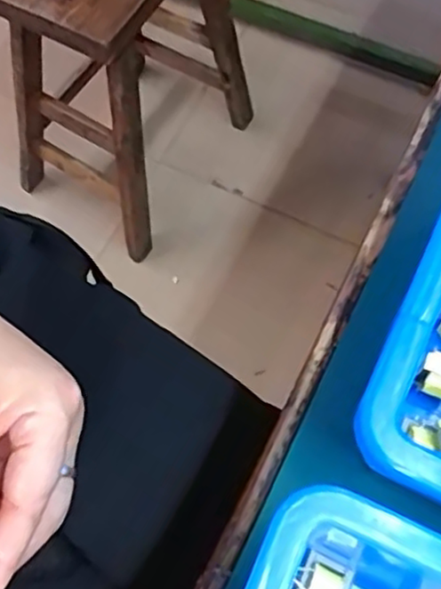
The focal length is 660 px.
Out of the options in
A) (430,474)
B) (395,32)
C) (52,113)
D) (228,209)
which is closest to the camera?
(430,474)

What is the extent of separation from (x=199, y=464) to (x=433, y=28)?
1.200 metres

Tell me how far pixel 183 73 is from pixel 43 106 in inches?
12.27

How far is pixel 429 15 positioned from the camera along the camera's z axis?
1.357 meters

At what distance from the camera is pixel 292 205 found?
1139 millimetres

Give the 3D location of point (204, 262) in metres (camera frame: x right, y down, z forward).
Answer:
(-0.028, -0.055, 1.108)

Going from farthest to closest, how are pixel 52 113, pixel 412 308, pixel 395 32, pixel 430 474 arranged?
pixel 395 32
pixel 52 113
pixel 412 308
pixel 430 474

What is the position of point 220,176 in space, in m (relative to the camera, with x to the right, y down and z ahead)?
(-0.001, -0.207, 1.161)

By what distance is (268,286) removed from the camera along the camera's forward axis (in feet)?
3.575

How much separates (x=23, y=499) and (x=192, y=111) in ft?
3.415

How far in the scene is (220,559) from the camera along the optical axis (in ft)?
0.828

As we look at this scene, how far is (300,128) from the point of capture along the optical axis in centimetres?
118.9

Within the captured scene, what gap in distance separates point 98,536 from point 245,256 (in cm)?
75.2

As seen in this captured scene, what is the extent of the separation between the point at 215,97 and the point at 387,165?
1.076ft

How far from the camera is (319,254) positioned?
1109mm

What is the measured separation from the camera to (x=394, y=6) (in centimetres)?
140.8

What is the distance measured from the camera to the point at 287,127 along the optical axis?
46.88 inches

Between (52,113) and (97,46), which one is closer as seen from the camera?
(97,46)

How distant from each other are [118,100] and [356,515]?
2.433 feet

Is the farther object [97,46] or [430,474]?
[97,46]

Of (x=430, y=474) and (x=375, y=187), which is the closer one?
(x=430, y=474)

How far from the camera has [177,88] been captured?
120.9 cm

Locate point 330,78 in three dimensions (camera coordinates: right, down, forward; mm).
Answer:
(203, -405, 1255)
